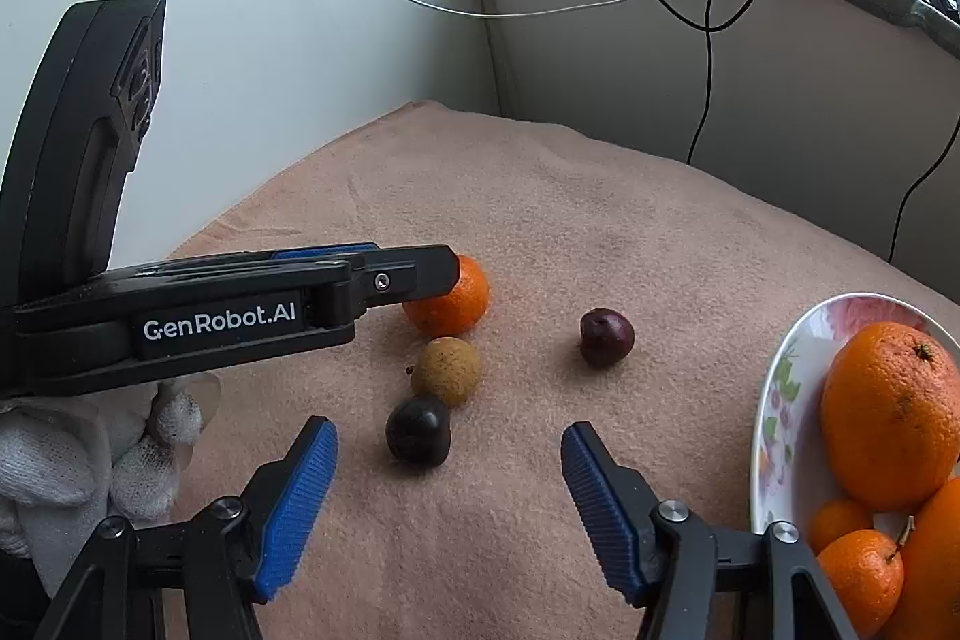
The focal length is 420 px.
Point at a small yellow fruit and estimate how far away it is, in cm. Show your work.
Pixel: (448, 370)
Edge pixels: (418, 360), (479, 381)
Size in the image = sqrt((479 - 418)^2 + (381 - 360)^2) = 65 px
Real size ≈ 2.5 cm
Distance = focal length * real size / size in the image = 420 * 2.5 / 65 = 16.2 cm
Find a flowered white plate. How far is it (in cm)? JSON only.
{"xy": [781, 496], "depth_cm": 9.4}
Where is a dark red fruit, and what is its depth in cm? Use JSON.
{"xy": [606, 333], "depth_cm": 15.8}
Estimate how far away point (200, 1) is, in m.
0.201
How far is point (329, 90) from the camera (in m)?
0.329
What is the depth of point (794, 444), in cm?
10.5
